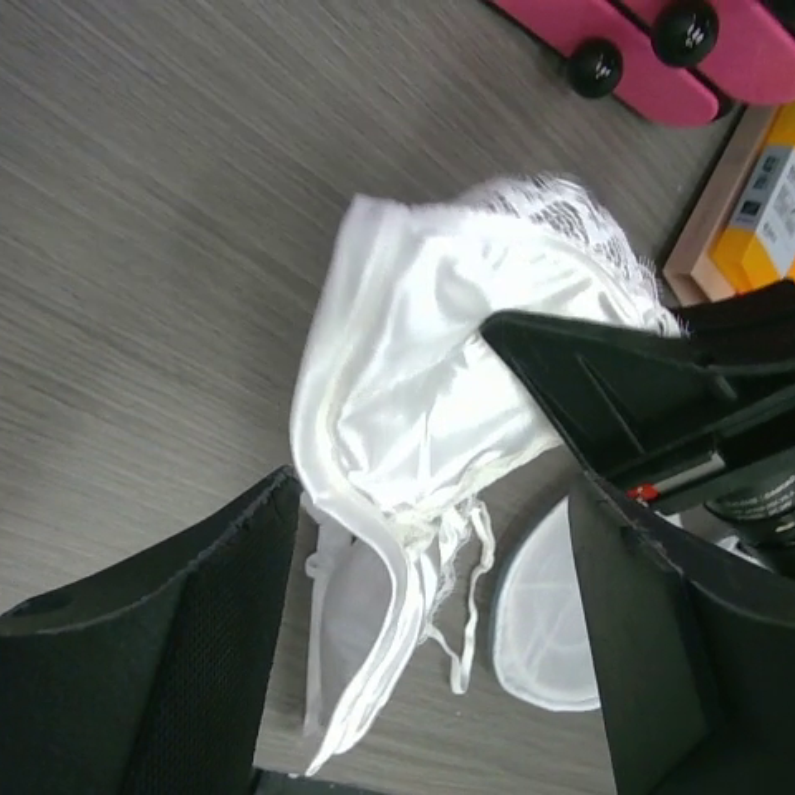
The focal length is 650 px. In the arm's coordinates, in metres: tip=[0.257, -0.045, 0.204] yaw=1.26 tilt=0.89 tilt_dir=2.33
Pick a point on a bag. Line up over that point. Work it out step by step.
Bag: at (409, 418)
Going straight down, the gripper lands at: (324, 433)
Error right in the picture ≈ 0.036 m
Error up in the picture ≈ 0.001 m
Picture right, in the arm's axes = (cos(yaw), sin(yaw)) = (cos(1.26), sin(1.26)) = (0.306, 0.952)
Picture up, in the arm's axes = (-sin(yaw), cos(yaw)) = (-0.952, 0.306)
Move = error right × picture right + error up × picture up = 0.036 × (0.306, 0.952) + 0.001 × (-0.952, 0.306) = (0.010, 0.035) m
Goal = tip + move = (0.257, -0.045) + (0.010, 0.035) = (0.267, -0.010) m
Distance to move = √(0.010² + 0.035²) = 0.036 m
Lined up before the move (within 0.02 m)? 0.036 ≥ 0.02, so no
